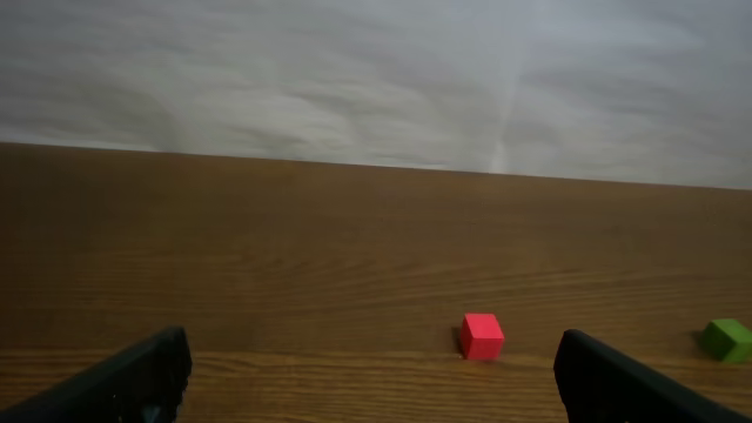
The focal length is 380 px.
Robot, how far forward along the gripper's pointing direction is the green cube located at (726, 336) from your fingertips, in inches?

~7.4 in

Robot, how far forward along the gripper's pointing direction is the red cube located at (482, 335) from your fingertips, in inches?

~6.3 in

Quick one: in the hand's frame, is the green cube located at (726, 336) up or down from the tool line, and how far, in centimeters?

Down: 17.1 cm

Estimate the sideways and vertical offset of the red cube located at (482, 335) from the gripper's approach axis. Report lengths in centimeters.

Right: 8.6 cm, then down: 14.9 cm

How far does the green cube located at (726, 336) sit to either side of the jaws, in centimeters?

Right: 31.0 cm

